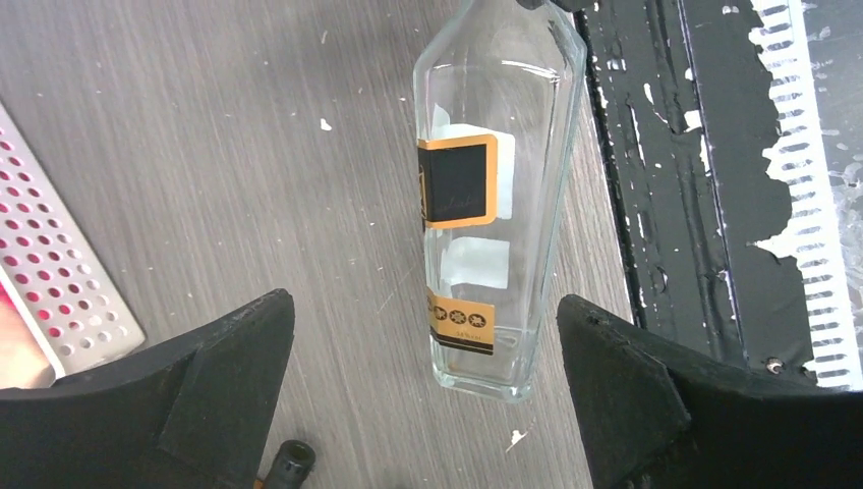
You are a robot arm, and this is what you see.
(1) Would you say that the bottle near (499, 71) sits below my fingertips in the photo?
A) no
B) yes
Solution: A
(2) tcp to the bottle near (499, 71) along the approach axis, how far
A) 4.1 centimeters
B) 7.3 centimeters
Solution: B
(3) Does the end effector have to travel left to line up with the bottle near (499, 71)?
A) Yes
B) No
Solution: B
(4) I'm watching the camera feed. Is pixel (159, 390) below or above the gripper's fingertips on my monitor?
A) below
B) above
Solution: A
